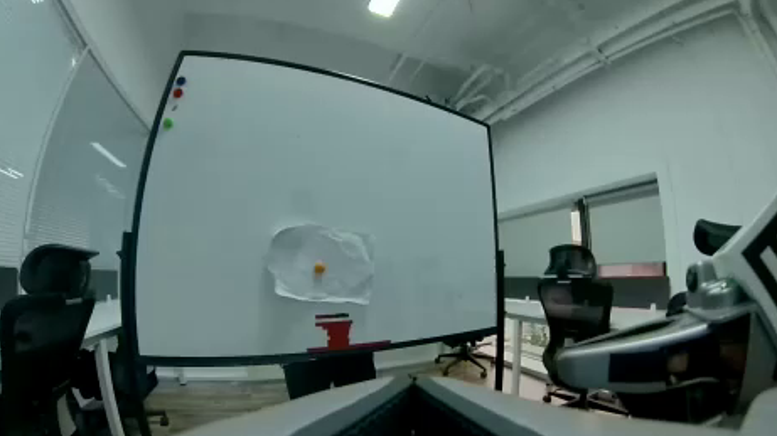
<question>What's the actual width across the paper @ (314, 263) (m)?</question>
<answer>0.208 meters.</answer>
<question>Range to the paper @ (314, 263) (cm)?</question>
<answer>67.7 centimeters.</answer>
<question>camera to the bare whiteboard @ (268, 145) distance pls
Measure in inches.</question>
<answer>25.1 inches.</answer>
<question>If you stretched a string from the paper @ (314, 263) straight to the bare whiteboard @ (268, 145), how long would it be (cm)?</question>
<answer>36.3 centimeters.</answer>
